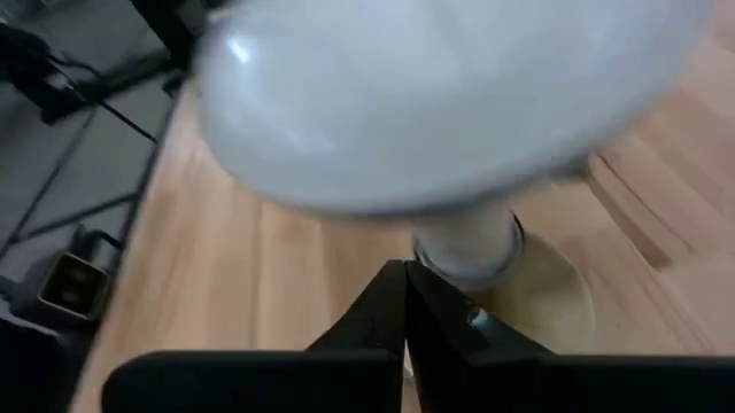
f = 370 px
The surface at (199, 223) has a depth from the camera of 12.7 in.
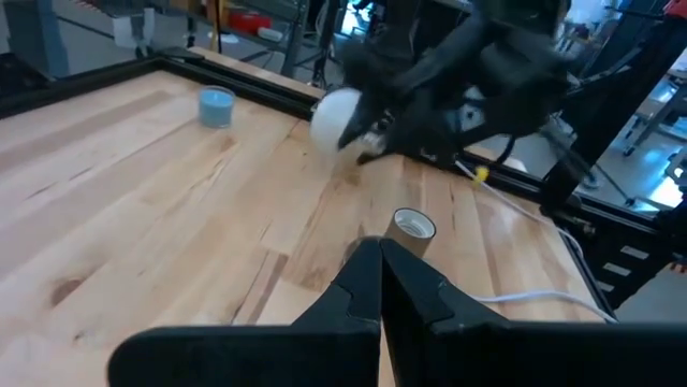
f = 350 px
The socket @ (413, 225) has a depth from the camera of 12.2 in.
